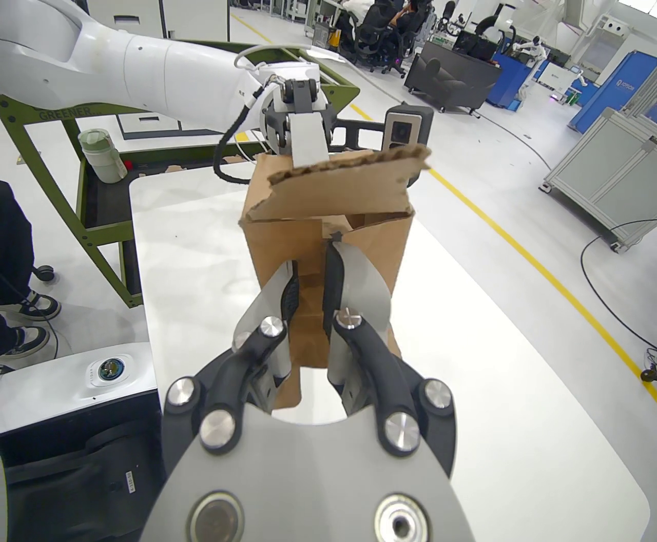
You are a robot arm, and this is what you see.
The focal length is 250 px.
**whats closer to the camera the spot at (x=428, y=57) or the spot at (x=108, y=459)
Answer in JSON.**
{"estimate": "spot at (x=108, y=459)"}

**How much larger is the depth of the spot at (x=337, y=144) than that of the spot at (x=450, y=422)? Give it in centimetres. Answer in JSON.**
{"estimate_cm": 21.1}

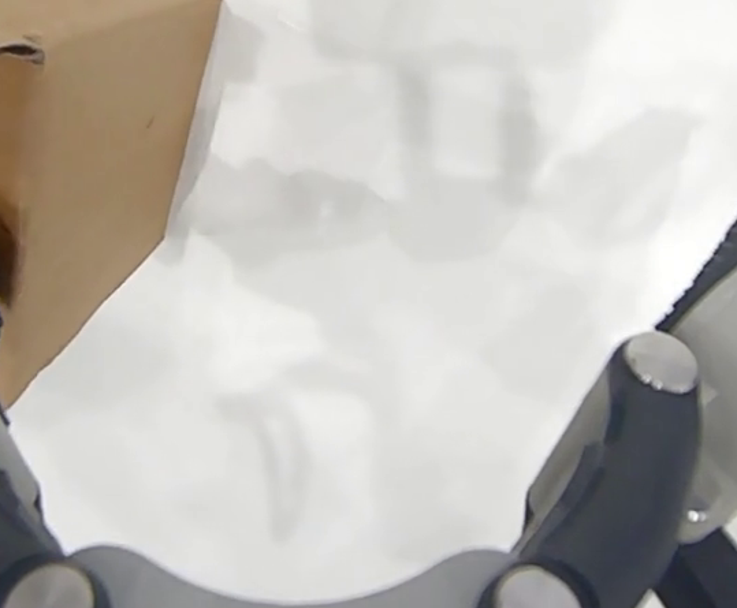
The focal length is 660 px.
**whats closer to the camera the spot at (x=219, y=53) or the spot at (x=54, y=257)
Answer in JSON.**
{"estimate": "spot at (x=54, y=257)"}

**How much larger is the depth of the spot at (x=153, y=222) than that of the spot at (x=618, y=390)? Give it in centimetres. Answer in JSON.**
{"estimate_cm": 9.5}

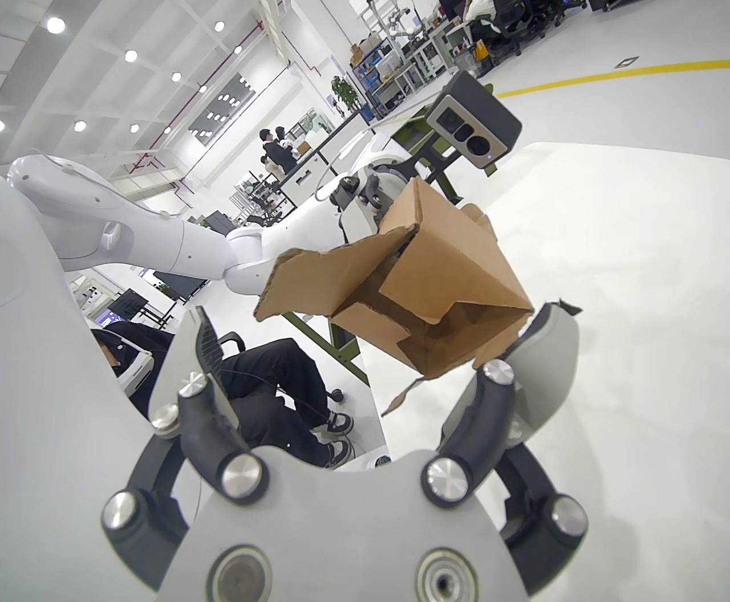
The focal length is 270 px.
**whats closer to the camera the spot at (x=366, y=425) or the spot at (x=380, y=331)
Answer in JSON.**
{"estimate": "spot at (x=380, y=331)"}

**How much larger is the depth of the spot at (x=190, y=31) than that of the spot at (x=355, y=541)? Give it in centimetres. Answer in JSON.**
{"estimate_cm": 409.4}

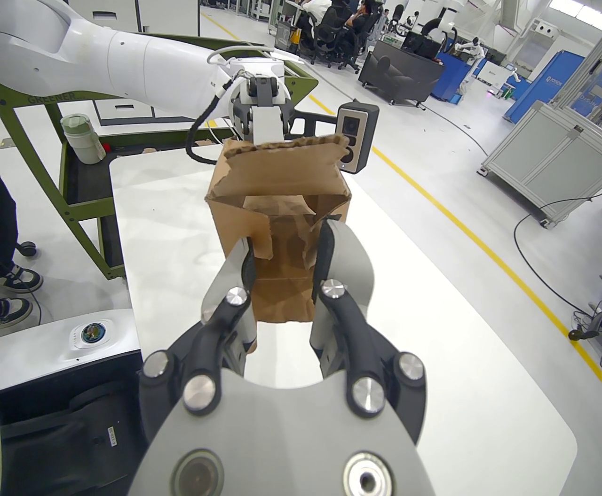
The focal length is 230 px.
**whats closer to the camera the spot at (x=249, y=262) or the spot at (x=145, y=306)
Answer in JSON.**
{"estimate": "spot at (x=249, y=262)"}

